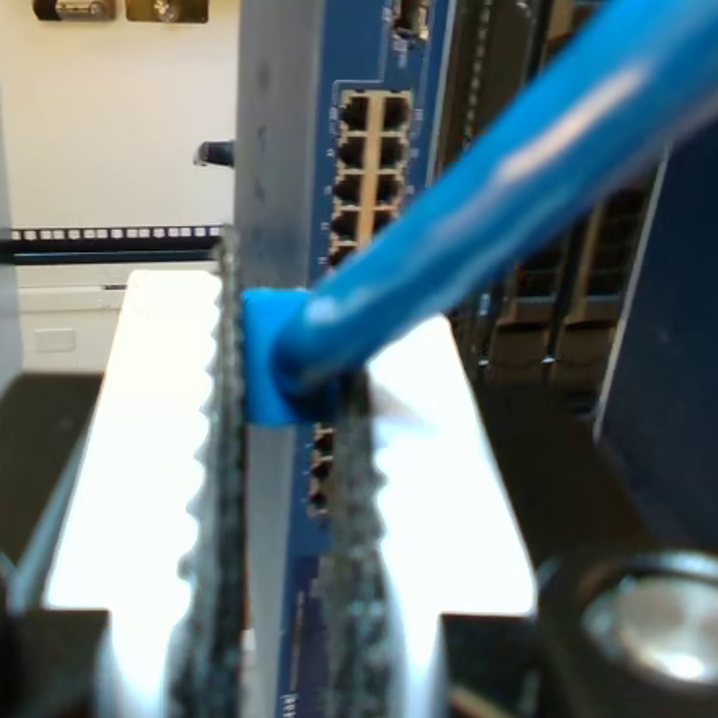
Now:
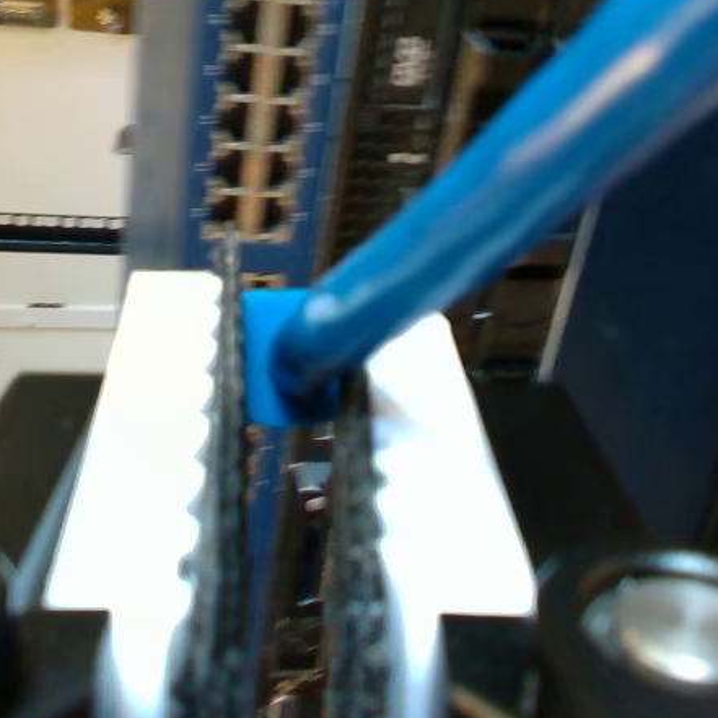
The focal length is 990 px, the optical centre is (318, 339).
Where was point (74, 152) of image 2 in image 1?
[137, 140]
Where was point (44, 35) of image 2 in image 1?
[104, 28]
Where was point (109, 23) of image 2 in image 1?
[166, 12]
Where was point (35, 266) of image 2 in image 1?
hidden
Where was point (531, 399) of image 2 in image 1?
on the gripper
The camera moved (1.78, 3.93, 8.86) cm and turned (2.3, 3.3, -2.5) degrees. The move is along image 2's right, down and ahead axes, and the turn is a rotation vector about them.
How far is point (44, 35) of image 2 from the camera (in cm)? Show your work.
In image 1: (104, 28)
Lens distortion: small
With the camera's turn undone = (104, 28) rotated by (-2.3, -3.3, 2.5) degrees = (59, 57)
Parallax in y = 57 - 35 = 22 px
Pixels from centre = 57 - 339 = -282 px
Depth = (focal length · move down - pixels from centre · move ahead) / parallax = (990 · 3.93 - (-282) · 8.86) / 22 = (3890.7 - (-2498.52)) / 22 = 6389.22 / 22 = 290.4 cm
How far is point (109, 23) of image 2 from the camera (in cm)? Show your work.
In image 1: (166, 12)
Lens distortion: small
With the camera's turn undone = (166, 12) rotated by (-2.3, -3.3, 2.5) degrees = (123, 45)
Parallax in y = 45 - 23 = 22 px
Pixels from centre = 45 - 339 = -294 px
Depth = (focal length · move down - pixels from centre · move ahead) / parallax = (990 · 3.93 - (-294) · 8.86) / 22 = (3890.7 - (-2604.84)) / 22 = 6495.54 / 22 = 295.3 cm
